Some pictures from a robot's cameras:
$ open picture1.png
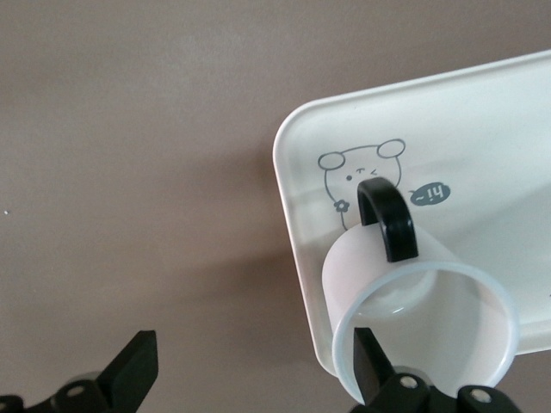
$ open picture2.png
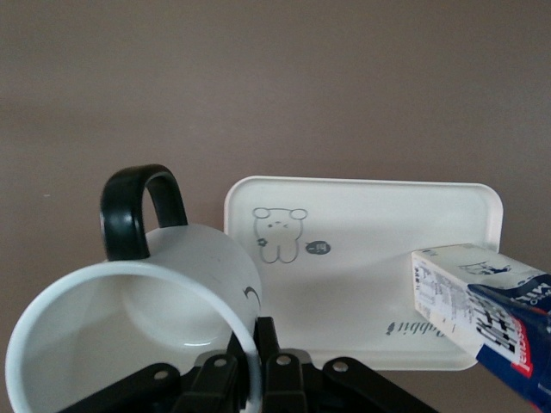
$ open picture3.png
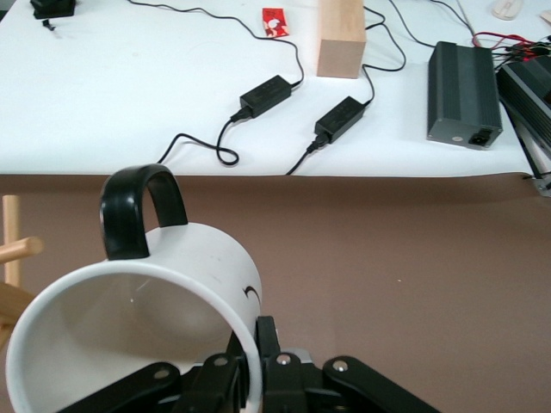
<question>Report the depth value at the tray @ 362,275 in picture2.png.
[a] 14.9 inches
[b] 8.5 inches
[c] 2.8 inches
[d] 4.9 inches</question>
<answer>a</answer>
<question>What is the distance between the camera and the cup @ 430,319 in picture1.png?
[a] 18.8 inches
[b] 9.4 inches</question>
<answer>b</answer>
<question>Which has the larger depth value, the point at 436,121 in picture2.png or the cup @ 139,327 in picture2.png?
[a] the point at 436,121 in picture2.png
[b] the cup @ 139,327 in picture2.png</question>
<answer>a</answer>
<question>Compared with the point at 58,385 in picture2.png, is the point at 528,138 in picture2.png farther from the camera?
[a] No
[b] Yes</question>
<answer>b</answer>
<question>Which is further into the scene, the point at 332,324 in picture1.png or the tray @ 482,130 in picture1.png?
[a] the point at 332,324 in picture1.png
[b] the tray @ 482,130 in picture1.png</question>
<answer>b</answer>
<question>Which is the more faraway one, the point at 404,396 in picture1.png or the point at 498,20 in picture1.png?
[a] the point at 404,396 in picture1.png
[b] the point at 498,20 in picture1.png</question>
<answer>b</answer>
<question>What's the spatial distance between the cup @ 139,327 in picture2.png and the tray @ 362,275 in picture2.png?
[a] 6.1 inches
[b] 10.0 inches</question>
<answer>b</answer>
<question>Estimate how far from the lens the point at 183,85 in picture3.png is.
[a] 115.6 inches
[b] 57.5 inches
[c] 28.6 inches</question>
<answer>c</answer>
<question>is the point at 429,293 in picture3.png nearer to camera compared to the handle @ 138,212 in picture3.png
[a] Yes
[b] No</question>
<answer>b</answer>
